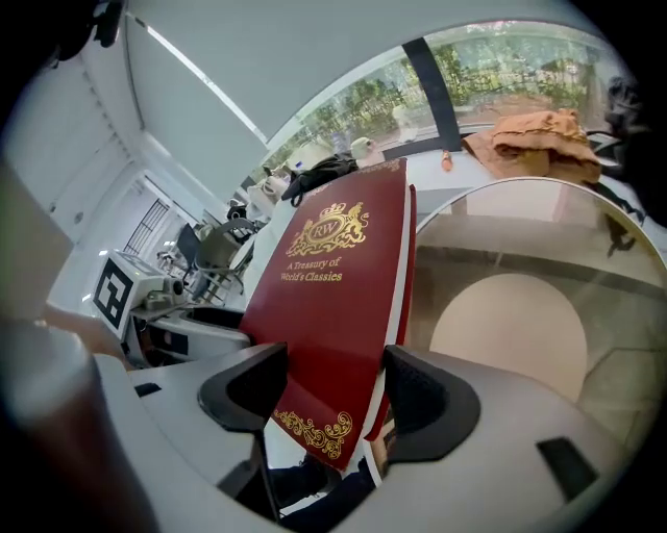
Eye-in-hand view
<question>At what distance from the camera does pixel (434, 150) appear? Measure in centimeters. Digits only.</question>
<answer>49.0</answer>
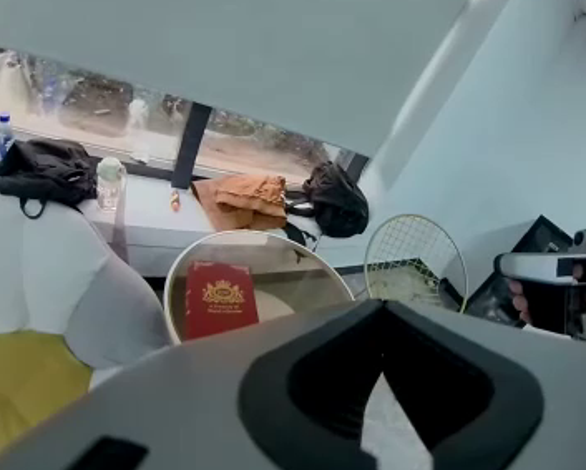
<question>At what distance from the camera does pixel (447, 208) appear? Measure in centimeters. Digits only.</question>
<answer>173.4</answer>
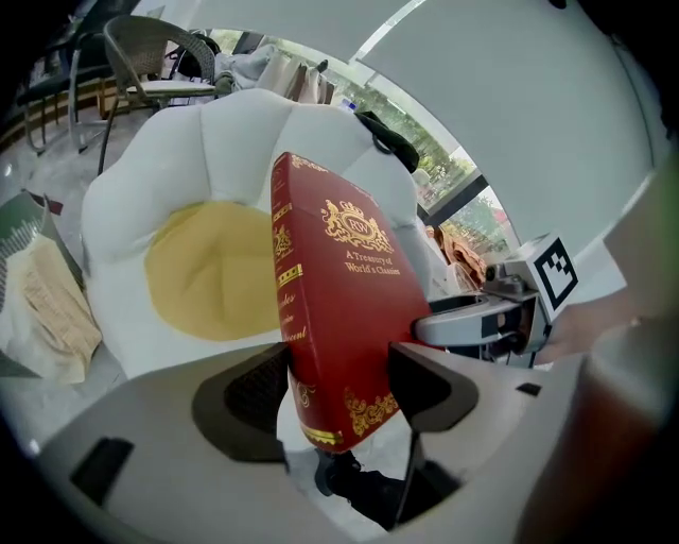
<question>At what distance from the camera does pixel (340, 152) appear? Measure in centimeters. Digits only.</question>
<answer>36.4</answer>
